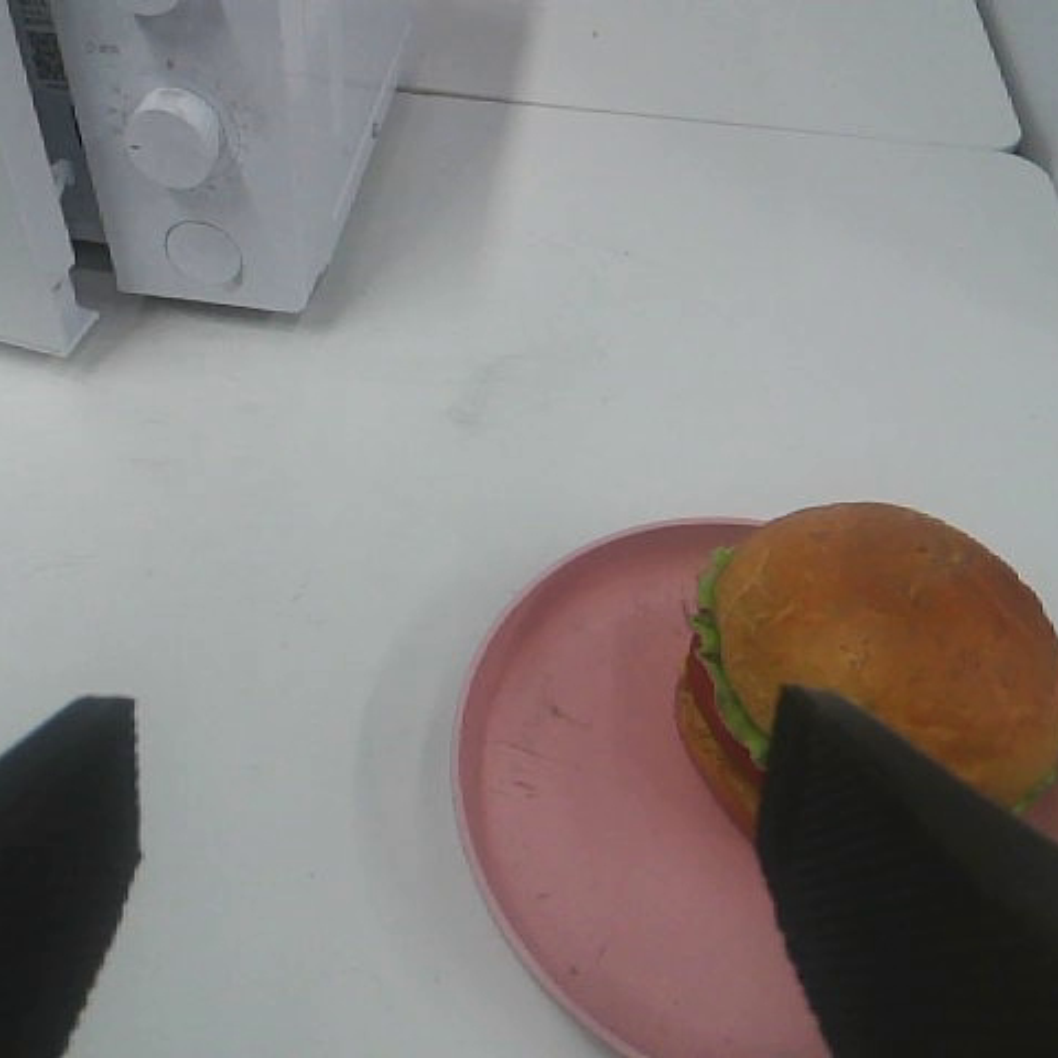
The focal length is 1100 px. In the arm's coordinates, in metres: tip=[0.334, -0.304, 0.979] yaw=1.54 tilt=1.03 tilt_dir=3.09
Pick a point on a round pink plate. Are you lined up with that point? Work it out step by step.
Round pink plate: pixel (585, 862)
Going straight down, the gripper lands: below the picture
Gap right in the picture ~ 0.059 m
Gap up in the picture ~ 0.078 m
Picture right, in the arm's axes = (cos(yaw), sin(yaw)) = (cos(1.54), sin(1.54)) = (0.031, 1.000)
Picture up, in the arm's axes = (-sin(yaw), cos(yaw)) = (-1.000, 0.031)
Move = gap right * picture right + gap up * picture up = 0.059 * (0.031, 1.000) + 0.078 * (-1.000, 0.031) = (-0.076, 0.061) m
Goal = tip + move = (0.334, -0.304) + (-0.076, 0.061) = (0.258, -0.243) m
Length of the move = sqrt((-0.076)**2 + 0.061**2) = 0.097 m
Lined up (within 0.02 m)? 0.097 >= 0.02, so no
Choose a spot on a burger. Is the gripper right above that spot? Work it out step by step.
Burger: pixel (893, 629)
Going straight down, the gripper lands: below the picture
Gap right in the picture ~ 0.136 m
Gap up in the picture ~ 0.112 m
Picture right, in the arm's axes = (cos(yaw), sin(yaw)) = (cos(1.54), sin(1.54)) = (0.031, 1.000)
Picture up, in the arm's axes = (-sin(yaw), cos(yaw)) = (-1.000, 0.031)
Move = gap right * picture right + gap up * picture up = 0.136 * (0.031, 1.000) + 0.112 * (-1.000, 0.031) = (-0.108, 0.139) m
Goal = tip + move = (0.334, -0.304) + (-0.108, 0.139) = (0.226, -0.165) m
Length of the move = sqrt((-0.108)**2 + 0.139**2) = 0.176 m
Lined up (within 0.02 m)? 0.176 >= 0.02, so no
